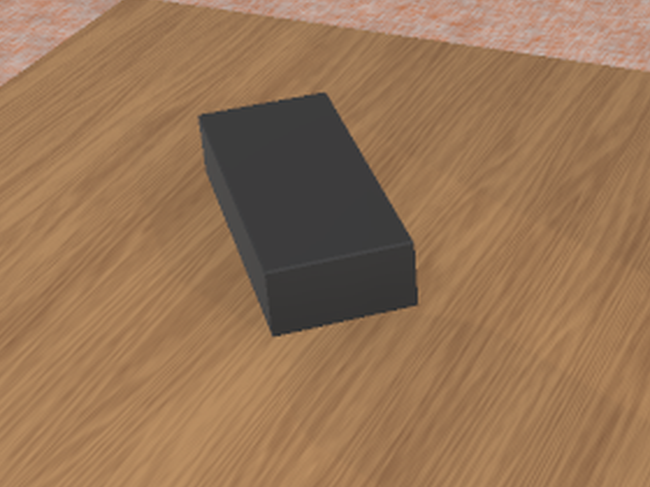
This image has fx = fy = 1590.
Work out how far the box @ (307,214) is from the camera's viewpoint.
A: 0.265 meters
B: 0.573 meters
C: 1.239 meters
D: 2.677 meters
B: 0.573 meters
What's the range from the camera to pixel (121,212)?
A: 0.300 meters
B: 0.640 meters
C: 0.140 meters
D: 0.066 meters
B: 0.640 meters
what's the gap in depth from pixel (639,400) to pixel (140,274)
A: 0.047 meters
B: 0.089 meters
B: 0.089 meters
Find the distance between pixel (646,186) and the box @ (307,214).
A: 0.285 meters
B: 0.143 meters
B: 0.143 meters
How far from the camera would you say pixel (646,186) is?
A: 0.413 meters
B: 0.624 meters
B: 0.624 meters
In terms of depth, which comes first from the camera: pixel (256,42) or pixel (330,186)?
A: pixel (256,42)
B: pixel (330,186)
B: pixel (330,186)
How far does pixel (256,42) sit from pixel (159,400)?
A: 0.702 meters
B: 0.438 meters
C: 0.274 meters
C: 0.274 meters
